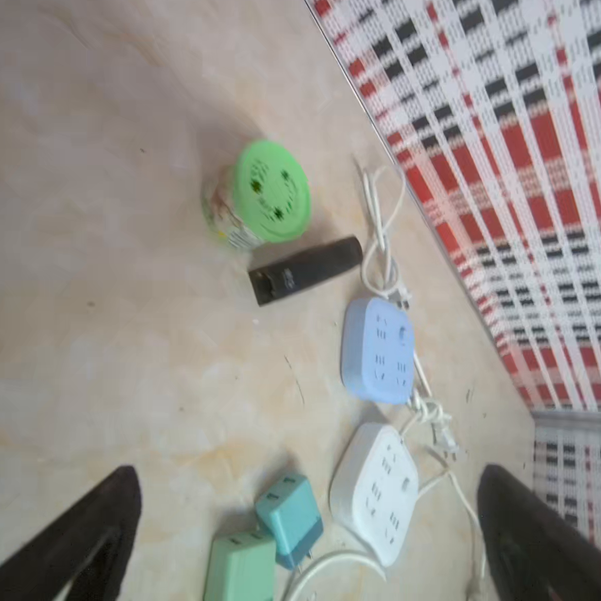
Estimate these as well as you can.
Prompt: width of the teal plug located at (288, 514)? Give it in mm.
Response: 42

